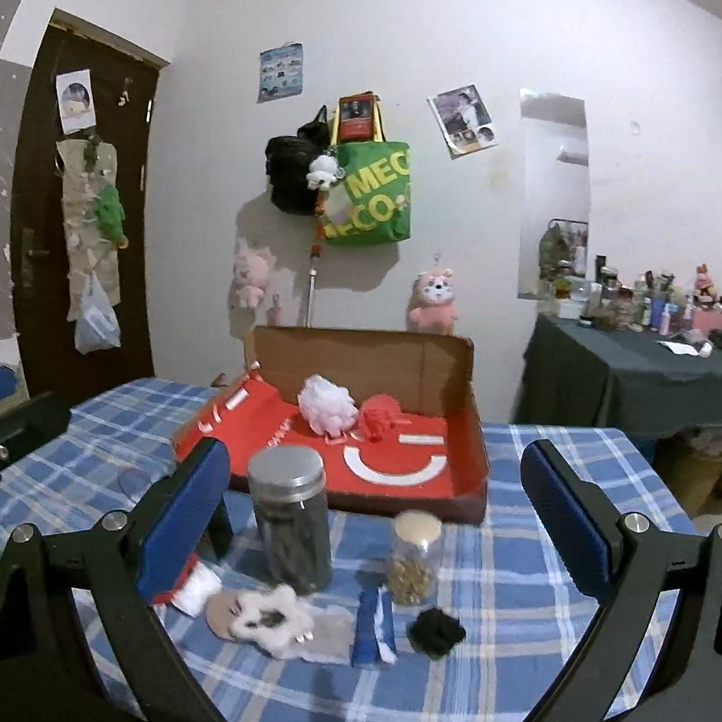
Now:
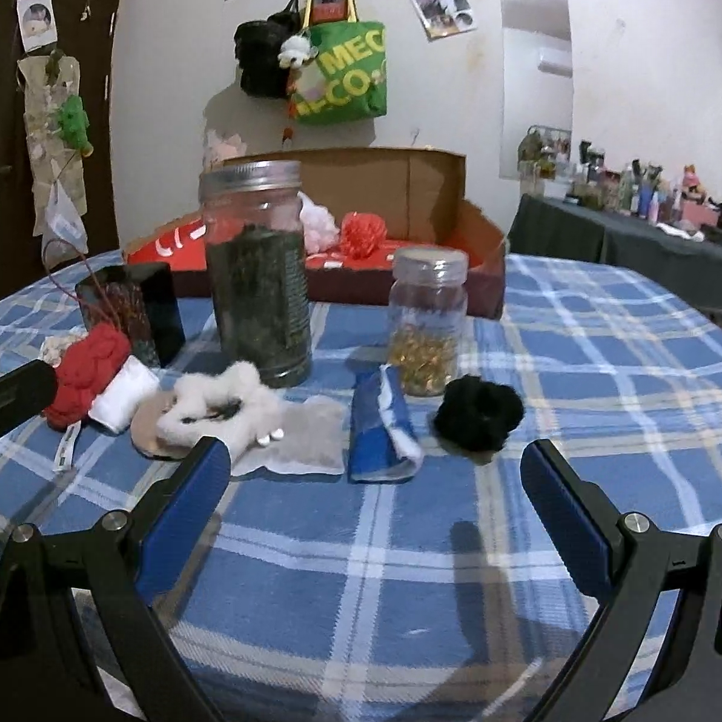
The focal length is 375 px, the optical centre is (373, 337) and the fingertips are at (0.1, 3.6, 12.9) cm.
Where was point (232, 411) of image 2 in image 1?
[279, 618]
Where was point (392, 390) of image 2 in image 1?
[384, 612]
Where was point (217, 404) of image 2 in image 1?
[268, 610]
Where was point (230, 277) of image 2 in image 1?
[271, 515]
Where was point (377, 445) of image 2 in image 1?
[370, 649]
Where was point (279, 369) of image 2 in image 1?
[309, 582]
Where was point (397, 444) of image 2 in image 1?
[381, 653]
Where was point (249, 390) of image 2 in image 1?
[290, 609]
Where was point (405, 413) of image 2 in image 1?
[390, 629]
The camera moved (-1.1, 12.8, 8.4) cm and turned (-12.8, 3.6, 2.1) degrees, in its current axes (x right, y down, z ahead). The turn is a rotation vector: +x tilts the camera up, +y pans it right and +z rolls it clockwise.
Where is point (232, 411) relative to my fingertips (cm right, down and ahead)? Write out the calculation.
In image 1: (279, 618)
Lens distortion: too large to triangulate
Estimated depth ≈ 17.5 cm
Right of the camera ≈ -7.0 cm
Down from the camera ≈ 3.7 cm
From the fingertips = (right, down, depth) - fingertips = (-7.0, 3.7, 17.5) - (0.1, 3.6, 12.9) = (-7.1, 0.1, 4.6) cm
If I closed now, would that point be between the fingertips? no
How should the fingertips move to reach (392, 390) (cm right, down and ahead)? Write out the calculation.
In image 1: (384, 612)
Lens distortion: too large to triangulate
Estimated depth ≈ 19.0 cm
Right of the camera = (x - centre x) * depth / focal length = (392 - 373) * 19.0 / 375 = 1.0 cm
Down from the camera = (y - centre y) * depth / focal length = (390 - 337) * 19.0 / 375 = 2.7 cm
From the fingertips = (right, down, depth) - fingertips = (1.0, 2.7, 19.0) - (0.1, 3.6, 12.9) = (0.9, -0.9, 6.1) cm
If I closed now, would that point be between the fingertips? no
